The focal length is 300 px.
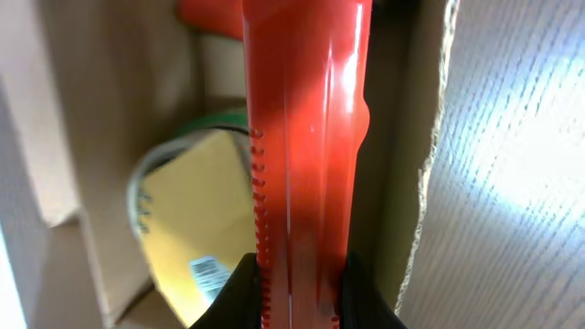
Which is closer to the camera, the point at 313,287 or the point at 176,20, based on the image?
the point at 313,287

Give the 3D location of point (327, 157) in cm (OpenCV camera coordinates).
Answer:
(0.7, -0.2, 6.6)

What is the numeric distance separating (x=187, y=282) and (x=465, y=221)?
0.543 feet

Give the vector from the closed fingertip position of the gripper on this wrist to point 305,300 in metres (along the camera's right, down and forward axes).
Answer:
(0.004, 0.003, -0.015)

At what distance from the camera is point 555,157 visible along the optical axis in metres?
0.161

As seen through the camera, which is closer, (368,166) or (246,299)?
(246,299)

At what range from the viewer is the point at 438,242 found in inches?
7.66

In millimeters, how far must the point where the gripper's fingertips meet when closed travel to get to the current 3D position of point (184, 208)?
61

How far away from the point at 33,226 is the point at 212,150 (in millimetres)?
312

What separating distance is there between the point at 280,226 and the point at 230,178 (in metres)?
0.051

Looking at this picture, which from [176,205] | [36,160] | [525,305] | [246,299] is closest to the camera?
[246,299]

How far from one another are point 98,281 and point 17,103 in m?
0.193

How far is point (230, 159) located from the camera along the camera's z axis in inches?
4.58

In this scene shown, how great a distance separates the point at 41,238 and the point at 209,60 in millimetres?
276

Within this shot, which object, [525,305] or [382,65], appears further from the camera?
[525,305]

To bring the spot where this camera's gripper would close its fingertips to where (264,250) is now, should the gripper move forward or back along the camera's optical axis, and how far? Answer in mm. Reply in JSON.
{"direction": "back", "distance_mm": 19}

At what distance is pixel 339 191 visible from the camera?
69mm

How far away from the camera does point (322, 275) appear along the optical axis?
0.253 ft

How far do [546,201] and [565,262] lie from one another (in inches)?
1.69

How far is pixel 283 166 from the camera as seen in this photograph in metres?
0.068

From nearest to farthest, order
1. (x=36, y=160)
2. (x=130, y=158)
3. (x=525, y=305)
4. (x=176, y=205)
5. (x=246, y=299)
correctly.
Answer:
(x=246, y=299), (x=176, y=205), (x=130, y=158), (x=525, y=305), (x=36, y=160)

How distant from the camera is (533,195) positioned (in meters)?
0.170

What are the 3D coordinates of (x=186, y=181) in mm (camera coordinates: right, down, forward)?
(-46, 7, 126)

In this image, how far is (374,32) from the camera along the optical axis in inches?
6.60

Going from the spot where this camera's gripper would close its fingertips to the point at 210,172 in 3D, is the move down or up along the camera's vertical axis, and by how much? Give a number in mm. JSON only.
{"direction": "up", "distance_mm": 31}

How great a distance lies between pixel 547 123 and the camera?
157mm

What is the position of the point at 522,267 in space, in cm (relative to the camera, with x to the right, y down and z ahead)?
(14.4, 6.5, 18.5)
